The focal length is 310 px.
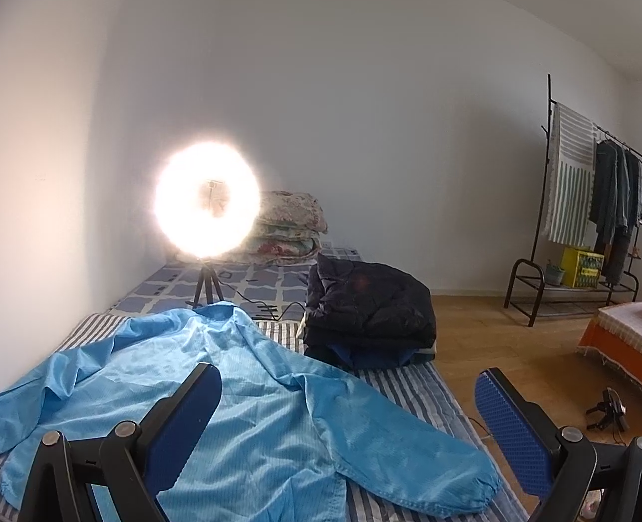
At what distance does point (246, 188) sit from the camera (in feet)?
2.720

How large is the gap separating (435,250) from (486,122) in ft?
3.468

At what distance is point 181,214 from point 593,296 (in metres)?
3.140

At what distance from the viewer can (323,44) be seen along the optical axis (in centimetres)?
162.3

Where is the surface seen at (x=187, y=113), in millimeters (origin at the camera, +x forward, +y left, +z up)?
(1470, 763, 834)

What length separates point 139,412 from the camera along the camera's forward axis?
42.5cm

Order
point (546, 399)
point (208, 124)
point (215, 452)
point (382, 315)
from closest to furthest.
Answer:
point (215, 452)
point (382, 315)
point (546, 399)
point (208, 124)

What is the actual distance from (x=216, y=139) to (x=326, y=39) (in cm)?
96.6

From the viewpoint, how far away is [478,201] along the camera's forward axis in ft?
6.637

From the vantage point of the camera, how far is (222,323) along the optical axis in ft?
2.534

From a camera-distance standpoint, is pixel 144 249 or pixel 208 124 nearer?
pixel 144 249

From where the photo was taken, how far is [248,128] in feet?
5.757

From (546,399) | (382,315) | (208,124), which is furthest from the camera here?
(208,124)

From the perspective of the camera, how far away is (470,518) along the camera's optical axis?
0.827 feet

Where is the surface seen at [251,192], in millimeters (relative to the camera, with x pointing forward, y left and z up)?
(841, 199, 194)

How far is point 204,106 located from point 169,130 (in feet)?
1.790

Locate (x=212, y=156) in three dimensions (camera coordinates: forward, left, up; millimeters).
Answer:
(775, 301, 286)

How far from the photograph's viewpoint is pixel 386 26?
1611 millimetres

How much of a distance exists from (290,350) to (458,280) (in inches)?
74.77

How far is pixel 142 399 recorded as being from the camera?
45.8 centimetres

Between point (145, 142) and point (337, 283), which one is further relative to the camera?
point (145, 142)

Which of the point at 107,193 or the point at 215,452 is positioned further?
the point at 107,193

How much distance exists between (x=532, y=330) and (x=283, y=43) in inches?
95.34
